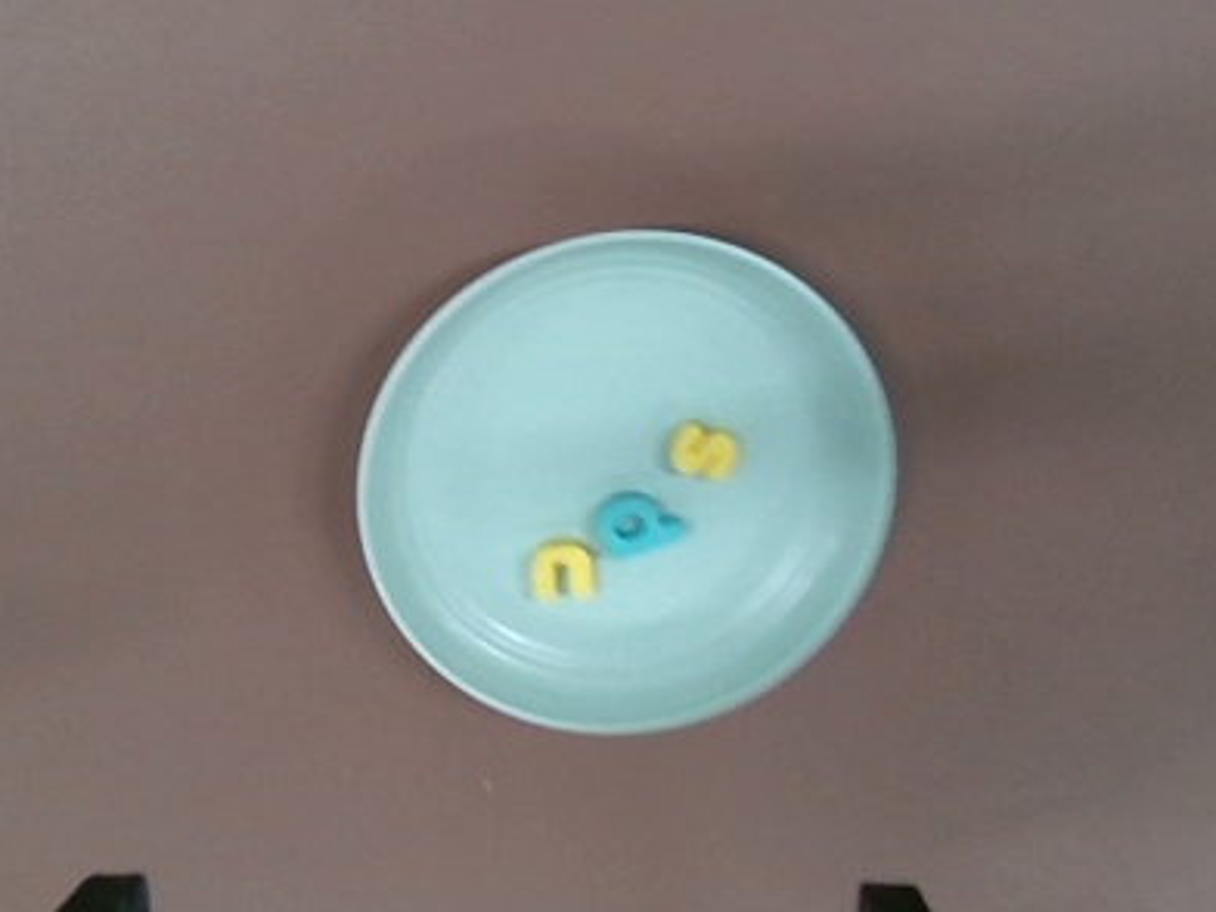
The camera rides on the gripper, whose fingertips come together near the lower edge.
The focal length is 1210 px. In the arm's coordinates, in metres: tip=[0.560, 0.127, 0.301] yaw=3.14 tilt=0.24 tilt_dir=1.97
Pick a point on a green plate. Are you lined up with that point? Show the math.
Green plate: pixel (528, 373)
Spot straight below the gripper: (477, 372)
Gap right in the picture ≈ 0.019 m
Gap up in the picture ≈ -0.002 m
Picture right, in the arm's axes = (cos(yaw), sin(yaw)) = (cos(3.14), sin(3.14)) = (-1.000, 0.002)
Picture up, in the arm's axes = (-sin(yaw), cos(yaw)) = (-0.002, -1.000)
Move = gap right × picture right + gap up × picture up = 0.019 × (-1.000, 0.002) + (-0.002) × (-0.002, -1.000) = (-0.019, 0.002) m
New position = tip + move = (0.560, 0.127) + (-0.019, 0.002) = (0.541, 0.129) m
Distance to move = √((-0.019)² + 0.002²) = 0.019 m
Lined up (within 0.02 m)? 0.019 < 0.02, so yes
